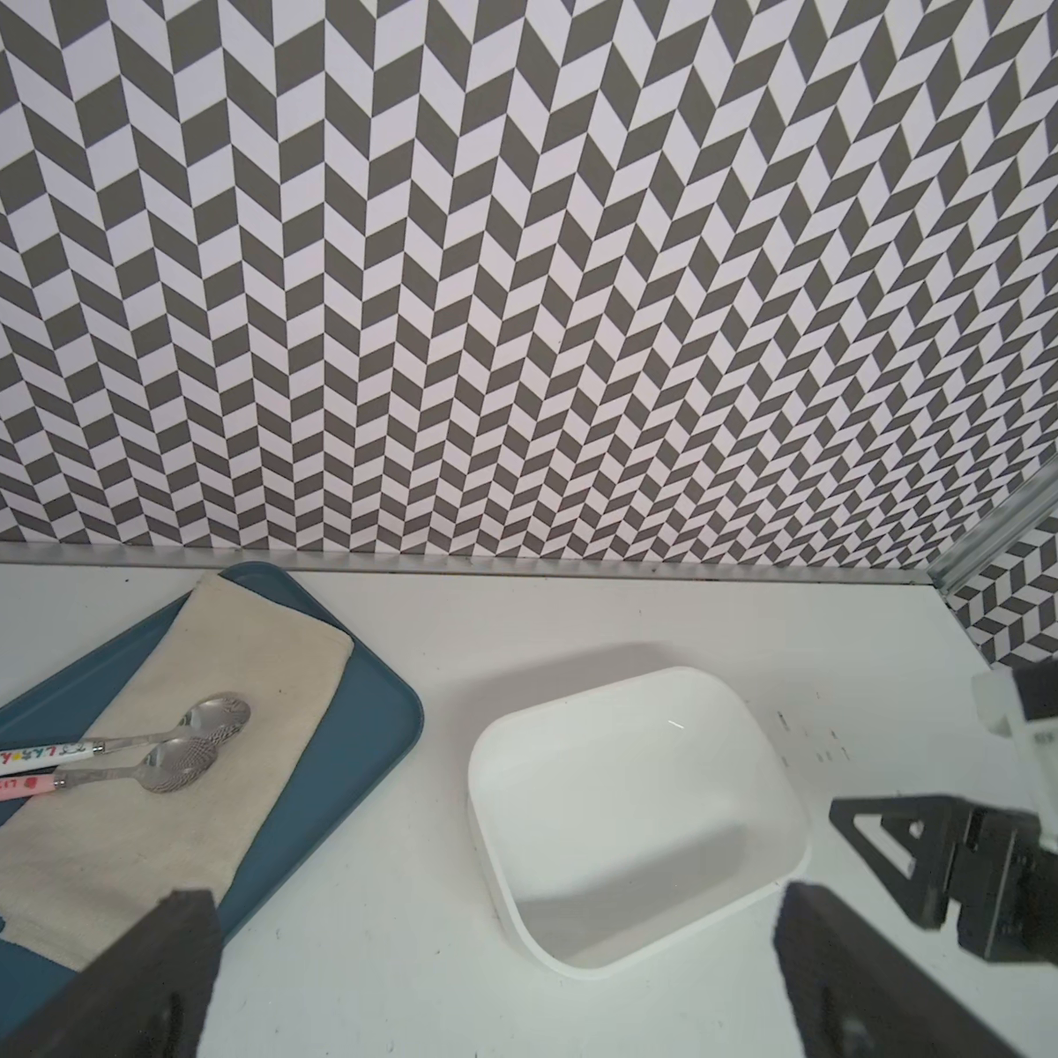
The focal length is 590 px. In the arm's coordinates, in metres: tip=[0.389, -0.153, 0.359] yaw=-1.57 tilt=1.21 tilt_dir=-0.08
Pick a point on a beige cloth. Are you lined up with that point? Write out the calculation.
Beige cloth: at (86, 857)
Where the gripper would land if it went straight down: (319, 1050)
Gap right in the picture ≈ -0.160 m
Gap up in the picture ≈ 0.087 m
Picture right, in the arm's axes = (cos(yaw), sin(yaw)) = (cos(-1.57), sin(-1.57)) = (0.001, -1.000)
Picture up, in the arm's axes = (-sin(yaw), cos(yaw)) = (1.000, 0.001)
Move = gap right × picture right + gap up × picture up = -0.160 × (0.001, -1.000) + 0.087 × (1.000, 0.001) = (0.087, 0.160) m
Target = tip + move = (0.389, -0.153) + (0.087, 0.160) = (0.476, 0.007) m
Distance to move = √(0.087² + 0.160²) = 0.182 m
Lined up (within 0.02 m)? 0.182 ≥ 0.02, so no
